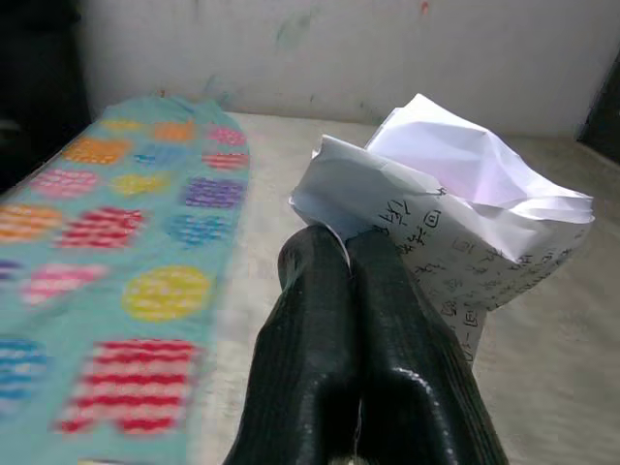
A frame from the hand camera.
Depth reading at pixel <178, 235>? (Unit: inches) Answer in JSON. -> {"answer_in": 28.0}
Check whether the distance from the camera to pixel <516, 229> is below 2 in. Answer in JSON. -> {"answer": false}
Please tell me the depth of pixel <75, 286> as seen from the camera. (Unit: inches) Answer in JSON. -> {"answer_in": 22.9}
Report the depth value at pixel <449, 233>. (Unit: inches) Answer in JSON. -> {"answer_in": 3.6}
From this vantage point, how far off is pixel <471, 209>? (Unit: inches) Answer in JSON. -> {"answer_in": 3.6}
How far is pixel <576, 362> from where the picture was taken? (Unit: inches) Answer in JSON. -> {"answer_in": 22.3}
How far does pixel <510, 374> lie from the point of view of this shot? (Unit: inches) Answer in JSON. -> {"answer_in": 21.0}
